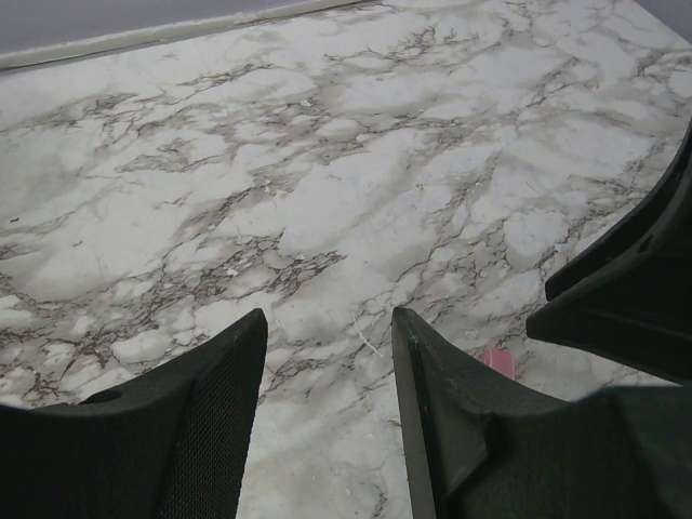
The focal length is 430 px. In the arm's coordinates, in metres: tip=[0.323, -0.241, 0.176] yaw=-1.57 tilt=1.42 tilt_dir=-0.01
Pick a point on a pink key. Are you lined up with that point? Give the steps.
Pink key: at (498, 359)
Spot straight below the gripper: (320, 417)
Error right in the image ≈ 0.131 m
Error up in the image ≈ 0.040 m
Image right, in the arm's axes = (cos(yaw), sin(yaw)) = (cos(-1.57), sin(-1.57)) = (0.001, -1.000)
Image up, in the arm's axes = (-sin(yaw), cos(yaw)) = (1.000, 0.001)
Move = error right × image right + error up × image up = 0.131 × (0.001, -1.000) + 0.040 × (1.000, 0.001) = (0.040, -0.131) m
New position = tip + move = (0.323, -0.241) + (0.040, -0.131) = (0.363, -0.372) m
Length of the move = √(0.040² + (-0.131)²) = 0.137 m
Lined up (within 0.02 m)? 0.137 ≥ 0.02, so no
